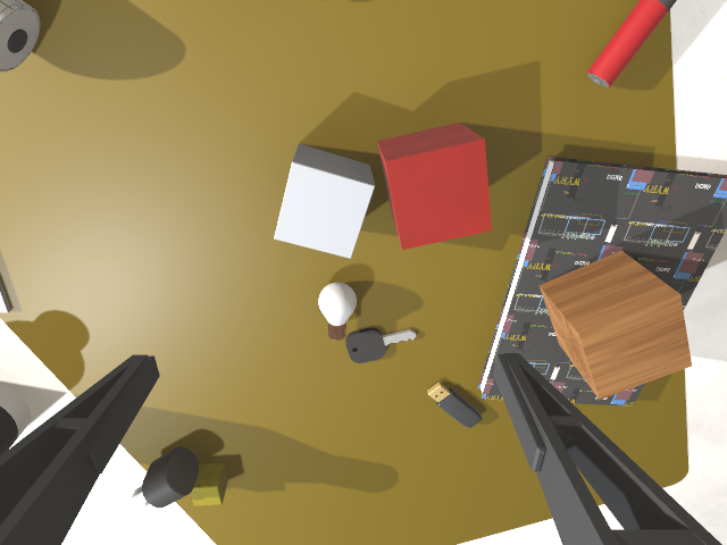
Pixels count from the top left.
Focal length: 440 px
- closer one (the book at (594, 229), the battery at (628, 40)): battery
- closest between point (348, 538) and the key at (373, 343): key at (373, 343)
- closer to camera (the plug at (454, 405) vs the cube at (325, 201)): cube
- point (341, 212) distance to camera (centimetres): 22
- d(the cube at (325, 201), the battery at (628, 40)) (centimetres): 17
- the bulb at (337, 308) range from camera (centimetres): 27
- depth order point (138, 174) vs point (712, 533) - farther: point (712, 533)
